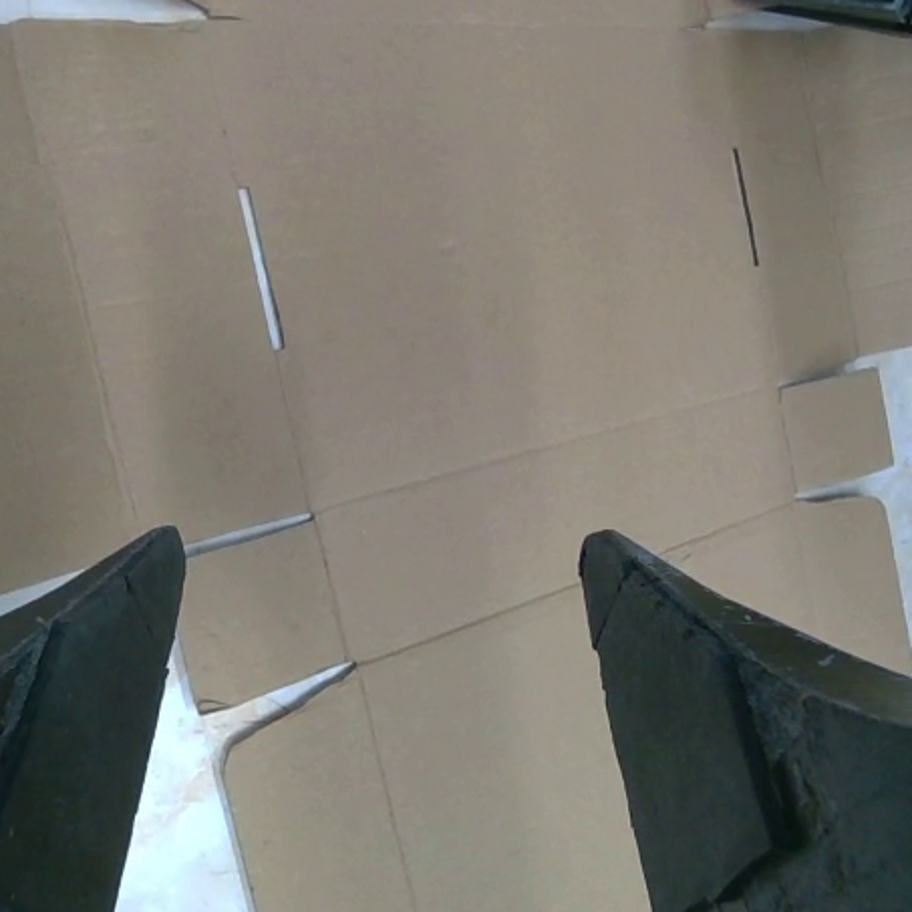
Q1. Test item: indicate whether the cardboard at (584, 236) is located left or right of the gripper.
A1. Right

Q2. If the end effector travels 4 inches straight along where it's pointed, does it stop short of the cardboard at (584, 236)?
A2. Yes

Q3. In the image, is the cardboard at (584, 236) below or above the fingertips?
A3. Above

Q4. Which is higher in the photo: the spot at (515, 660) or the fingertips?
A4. The fingertips

